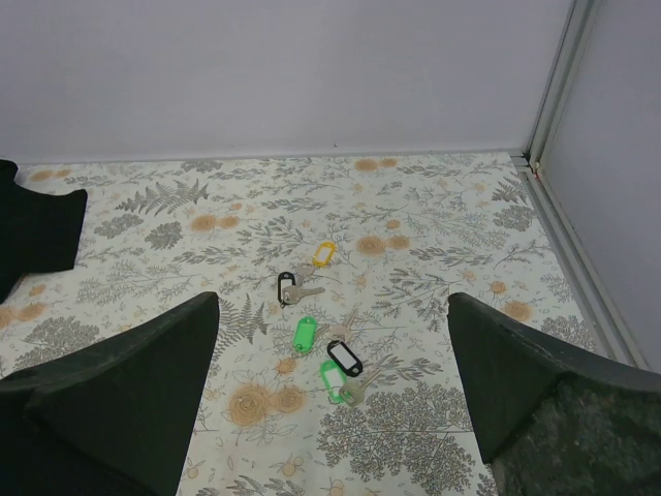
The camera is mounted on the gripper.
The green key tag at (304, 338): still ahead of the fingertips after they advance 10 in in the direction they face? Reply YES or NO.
NO
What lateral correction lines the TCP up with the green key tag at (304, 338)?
Lining my fingers up with the green key tag at (304, 338) takes a sideways move of 0.034 m to the left.
